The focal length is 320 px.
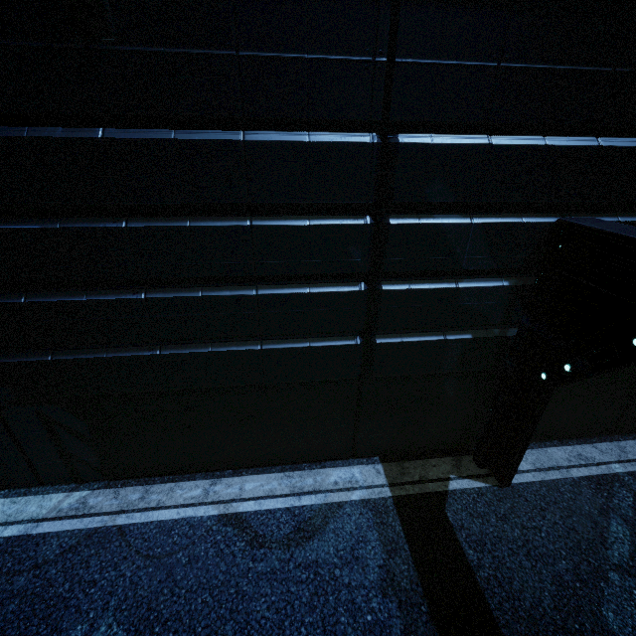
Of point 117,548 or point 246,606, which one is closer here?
point 246,606

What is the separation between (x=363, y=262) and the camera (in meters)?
4.45

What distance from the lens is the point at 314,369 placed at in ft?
17.1

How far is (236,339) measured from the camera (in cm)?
498

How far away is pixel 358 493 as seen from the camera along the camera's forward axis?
6039 millimetres

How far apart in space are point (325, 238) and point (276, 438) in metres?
4.02

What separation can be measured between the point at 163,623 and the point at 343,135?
6805 millimetres

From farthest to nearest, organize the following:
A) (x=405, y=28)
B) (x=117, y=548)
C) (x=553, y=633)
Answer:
(x=117, y=548) > (x=553, y=633) > (x=405, y=28)

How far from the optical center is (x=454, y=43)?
3578 mm

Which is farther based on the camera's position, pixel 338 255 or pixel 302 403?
pixel 302 403

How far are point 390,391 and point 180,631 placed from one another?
4.59 meters

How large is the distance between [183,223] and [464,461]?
6906 mm

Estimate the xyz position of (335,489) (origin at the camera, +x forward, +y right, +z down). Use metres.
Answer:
(6.10, 0.33, 3.29)

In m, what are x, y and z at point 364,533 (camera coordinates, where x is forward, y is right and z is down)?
(5.41, 0.79, 3.66)

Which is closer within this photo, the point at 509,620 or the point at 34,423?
the point at 509,620

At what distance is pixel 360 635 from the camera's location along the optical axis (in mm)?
4273

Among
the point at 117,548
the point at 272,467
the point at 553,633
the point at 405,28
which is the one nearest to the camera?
the point at 405,28

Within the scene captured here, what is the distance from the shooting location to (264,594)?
465cm

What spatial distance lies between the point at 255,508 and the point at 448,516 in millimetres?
3462

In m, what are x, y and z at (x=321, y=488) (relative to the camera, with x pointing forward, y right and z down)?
(6.12, 0.07, 3.28)

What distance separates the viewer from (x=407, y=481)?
627 centimetres

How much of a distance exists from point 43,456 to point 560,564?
892 centimetres

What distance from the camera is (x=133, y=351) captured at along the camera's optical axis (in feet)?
15.5
